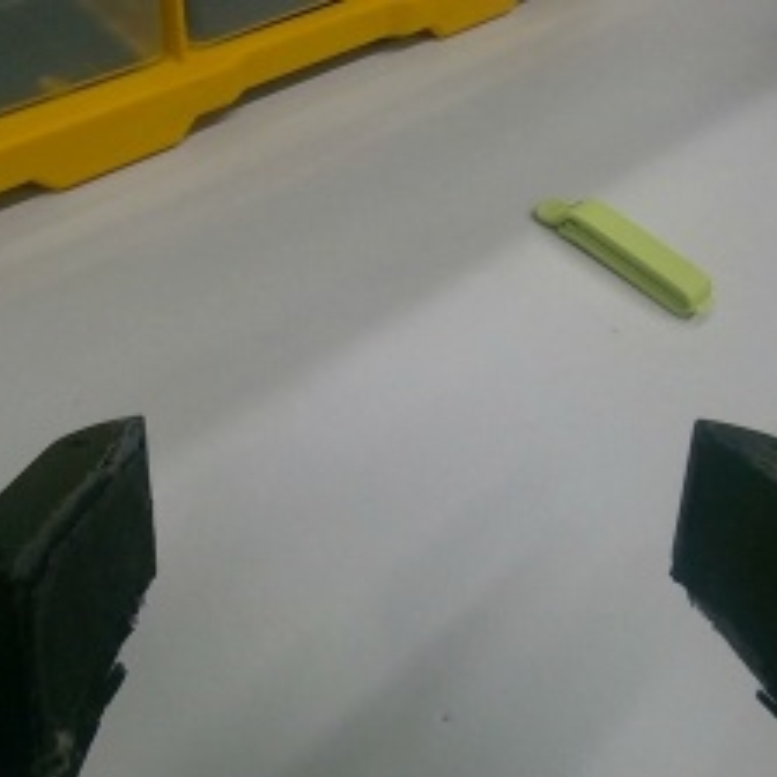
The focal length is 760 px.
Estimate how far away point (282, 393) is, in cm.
21.7
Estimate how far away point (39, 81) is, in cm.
25.0
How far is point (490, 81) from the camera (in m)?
0.325
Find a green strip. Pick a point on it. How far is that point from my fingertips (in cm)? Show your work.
Where the fingertips would meet: pixel (414, 466), depth: about 11.4 cm
Green strip: pixel (626, 254), depth: about 24.9 cm
Forward = object depth - fingertip depth = 24.9 - 11.4 = 13.5 cm
Right of the fingertips: about 8.2 cm
Down from the fingertips: about -6.1 cm
Total distance = sqrt(forward^2 + right^2 + down^2) = sqrt(13.5^2 + 8.2^2 + (-6.1)^2) = 16.9 cm
